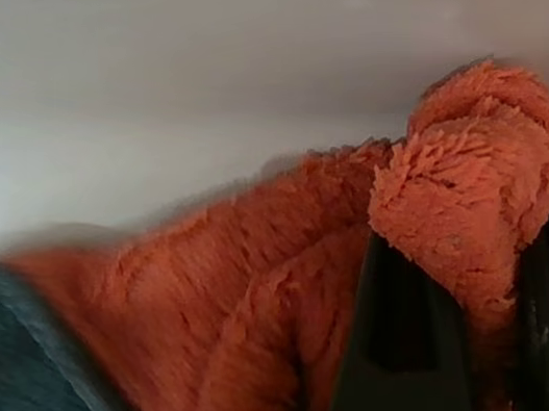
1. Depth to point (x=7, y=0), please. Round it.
5 inches
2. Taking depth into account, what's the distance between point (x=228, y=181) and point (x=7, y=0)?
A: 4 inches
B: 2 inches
B
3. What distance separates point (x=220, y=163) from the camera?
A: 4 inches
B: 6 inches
B
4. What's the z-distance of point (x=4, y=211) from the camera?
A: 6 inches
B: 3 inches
A
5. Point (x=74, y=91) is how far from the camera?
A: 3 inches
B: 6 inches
B
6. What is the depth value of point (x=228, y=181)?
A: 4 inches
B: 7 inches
B
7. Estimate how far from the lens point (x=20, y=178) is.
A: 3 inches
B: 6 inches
B
